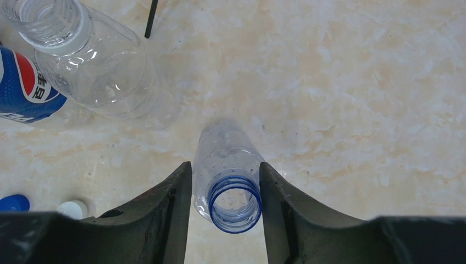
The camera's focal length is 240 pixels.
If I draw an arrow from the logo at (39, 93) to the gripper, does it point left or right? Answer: Right.
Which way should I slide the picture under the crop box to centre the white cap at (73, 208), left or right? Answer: Right.
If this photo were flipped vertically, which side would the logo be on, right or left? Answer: Left.
